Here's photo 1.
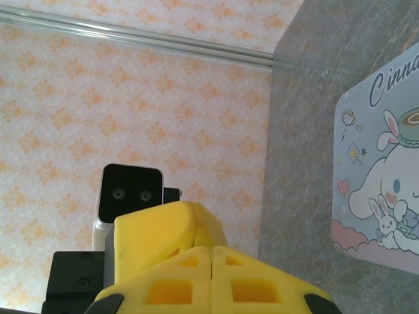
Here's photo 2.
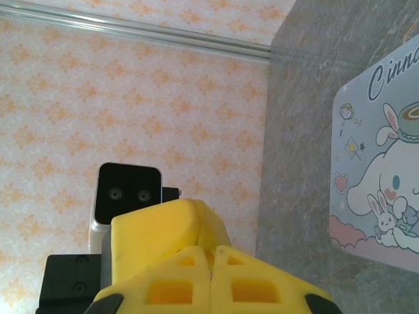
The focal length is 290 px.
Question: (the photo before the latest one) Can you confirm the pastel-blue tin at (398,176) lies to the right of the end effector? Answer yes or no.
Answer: Yes

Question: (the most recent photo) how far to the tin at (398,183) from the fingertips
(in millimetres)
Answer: 127 mm

